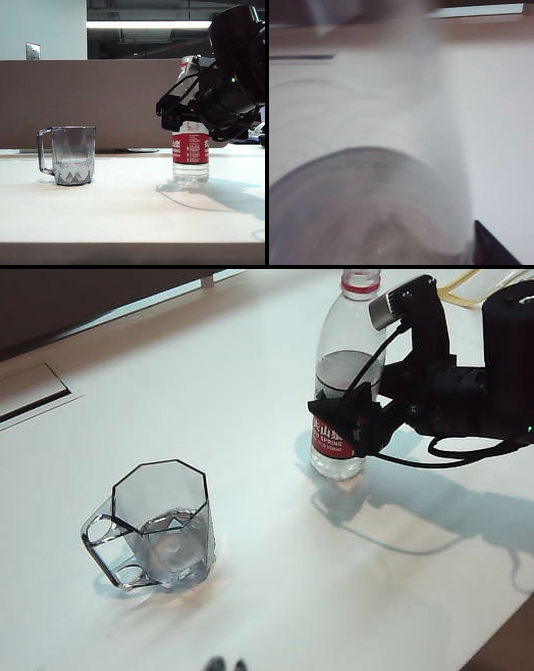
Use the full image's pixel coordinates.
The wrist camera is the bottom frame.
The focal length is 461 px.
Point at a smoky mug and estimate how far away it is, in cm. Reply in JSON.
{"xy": [165, 515], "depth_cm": 44.8}
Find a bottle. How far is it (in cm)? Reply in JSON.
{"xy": [342, 359], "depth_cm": 41.1}
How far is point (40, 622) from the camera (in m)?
0.418
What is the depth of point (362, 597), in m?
0.429
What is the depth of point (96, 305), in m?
0.713
